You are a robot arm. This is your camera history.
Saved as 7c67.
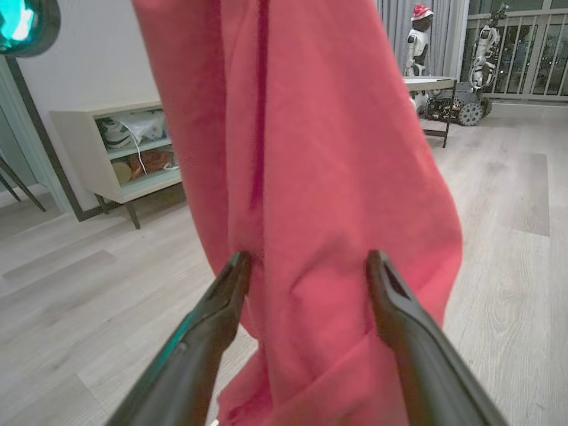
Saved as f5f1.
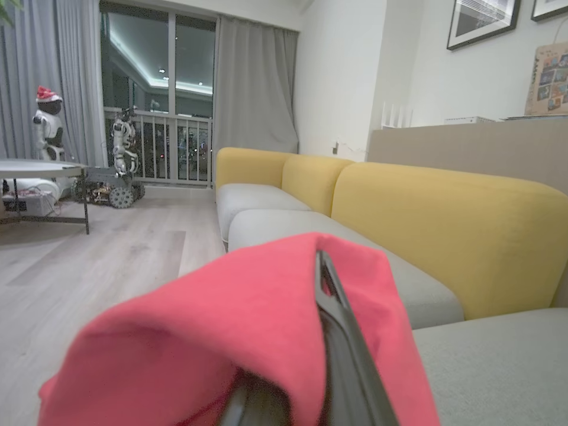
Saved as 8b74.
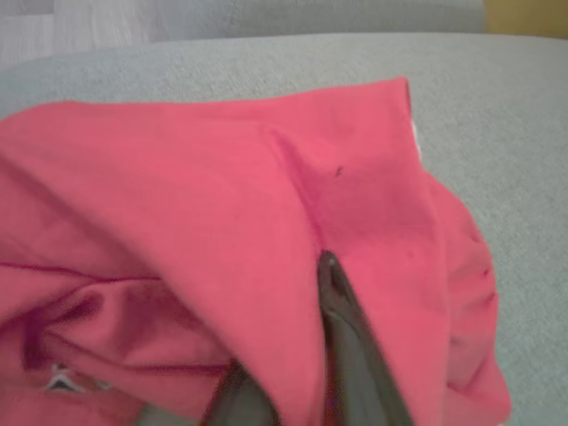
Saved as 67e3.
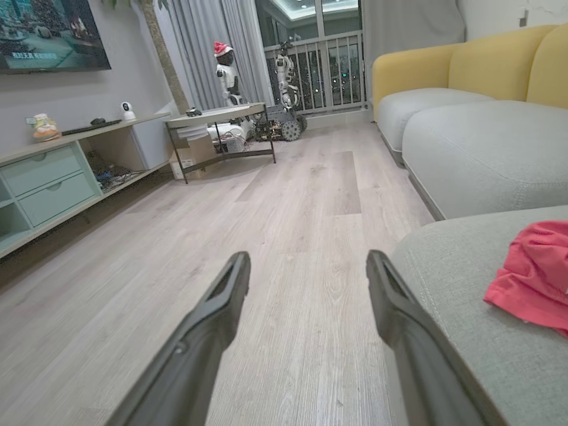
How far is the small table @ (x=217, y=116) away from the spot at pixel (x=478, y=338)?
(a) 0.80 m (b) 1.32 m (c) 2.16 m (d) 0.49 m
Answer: (c) 2.16 m
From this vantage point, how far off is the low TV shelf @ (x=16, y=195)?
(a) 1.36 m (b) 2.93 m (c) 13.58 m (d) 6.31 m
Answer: (a) 1.36 m
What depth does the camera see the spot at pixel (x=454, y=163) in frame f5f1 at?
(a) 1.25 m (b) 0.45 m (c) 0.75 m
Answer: (a) 1.25 m
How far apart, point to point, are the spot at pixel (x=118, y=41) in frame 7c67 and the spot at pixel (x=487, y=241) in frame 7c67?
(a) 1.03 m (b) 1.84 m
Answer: (b) 1.84 m
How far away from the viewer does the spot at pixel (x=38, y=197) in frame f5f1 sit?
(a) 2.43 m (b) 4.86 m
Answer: (a) 2.43 m
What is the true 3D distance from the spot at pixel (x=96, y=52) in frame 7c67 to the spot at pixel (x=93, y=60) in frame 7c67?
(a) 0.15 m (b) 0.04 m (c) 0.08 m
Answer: (b) 0.04 m
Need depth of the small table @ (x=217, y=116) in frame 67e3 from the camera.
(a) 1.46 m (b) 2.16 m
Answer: (b) 2.16 m
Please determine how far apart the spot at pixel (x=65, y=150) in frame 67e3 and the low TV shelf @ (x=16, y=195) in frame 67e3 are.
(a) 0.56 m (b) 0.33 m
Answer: (b) 0.33 m
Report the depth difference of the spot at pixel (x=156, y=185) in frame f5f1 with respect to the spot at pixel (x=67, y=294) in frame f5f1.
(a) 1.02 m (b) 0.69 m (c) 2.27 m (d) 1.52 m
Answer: (c) 2.27 m
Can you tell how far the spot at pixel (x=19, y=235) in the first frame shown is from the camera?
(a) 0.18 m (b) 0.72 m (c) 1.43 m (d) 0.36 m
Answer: (c) 1.43 m
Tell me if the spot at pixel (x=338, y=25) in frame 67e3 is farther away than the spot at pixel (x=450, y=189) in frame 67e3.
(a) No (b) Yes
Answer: (b) Yes
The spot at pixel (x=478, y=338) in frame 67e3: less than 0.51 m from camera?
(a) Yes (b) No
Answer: (a) Yes
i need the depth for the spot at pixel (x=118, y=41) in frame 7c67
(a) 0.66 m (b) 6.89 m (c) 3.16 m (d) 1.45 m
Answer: (d) 1.45 m
